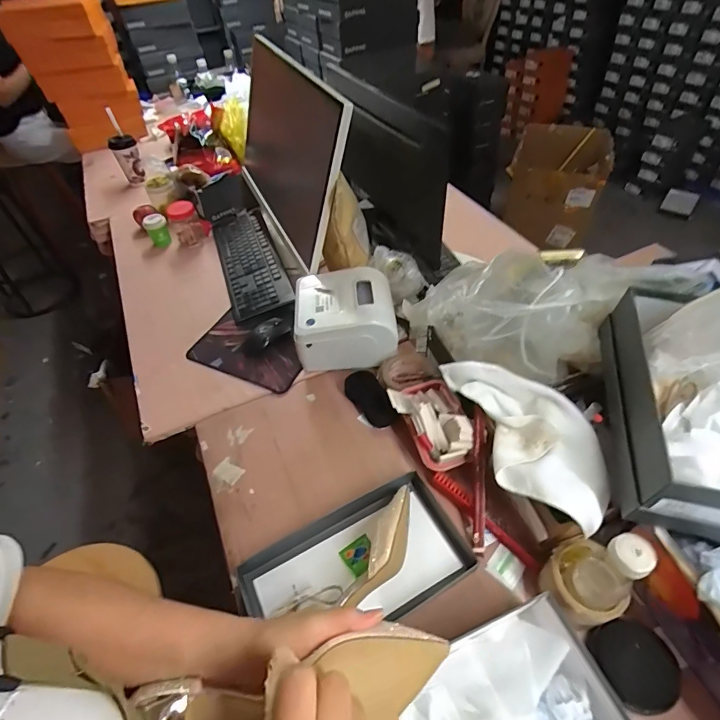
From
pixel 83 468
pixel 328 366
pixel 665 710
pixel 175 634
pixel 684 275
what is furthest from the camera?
pixel 83 468

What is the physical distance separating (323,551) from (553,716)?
1.082 ft

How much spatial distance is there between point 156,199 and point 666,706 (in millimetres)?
1456

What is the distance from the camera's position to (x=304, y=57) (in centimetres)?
160.0

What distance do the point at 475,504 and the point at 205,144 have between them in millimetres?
1229

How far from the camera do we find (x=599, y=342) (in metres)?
0.642

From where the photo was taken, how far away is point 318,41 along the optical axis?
1.523 meters

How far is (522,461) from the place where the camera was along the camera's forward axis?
1.856ft

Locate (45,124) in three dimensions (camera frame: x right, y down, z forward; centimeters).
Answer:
(-125.4, -93.9, 168.5)

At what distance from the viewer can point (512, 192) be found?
1.945m

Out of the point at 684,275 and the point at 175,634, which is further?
the point at 684,275

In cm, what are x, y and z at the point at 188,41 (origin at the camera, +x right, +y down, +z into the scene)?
(-67.9, -125.8, 167.0)

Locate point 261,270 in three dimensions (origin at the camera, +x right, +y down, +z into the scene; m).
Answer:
(-0.241, -0.218, 1.032)

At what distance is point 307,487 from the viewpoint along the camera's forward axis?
2.335ft

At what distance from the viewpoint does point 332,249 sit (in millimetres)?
903

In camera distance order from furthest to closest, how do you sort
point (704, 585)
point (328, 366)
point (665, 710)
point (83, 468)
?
1. point (83, 468)
2. point (328, 366)
3. point (665, 710)
4. point (704, 585)

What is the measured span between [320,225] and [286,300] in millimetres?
208

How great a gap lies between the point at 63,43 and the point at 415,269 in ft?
4.452

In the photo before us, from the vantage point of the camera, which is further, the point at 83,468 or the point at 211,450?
the point at 83,468

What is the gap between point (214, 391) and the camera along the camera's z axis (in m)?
0.832

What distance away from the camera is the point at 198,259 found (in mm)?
1136

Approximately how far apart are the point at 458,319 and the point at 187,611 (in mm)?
618
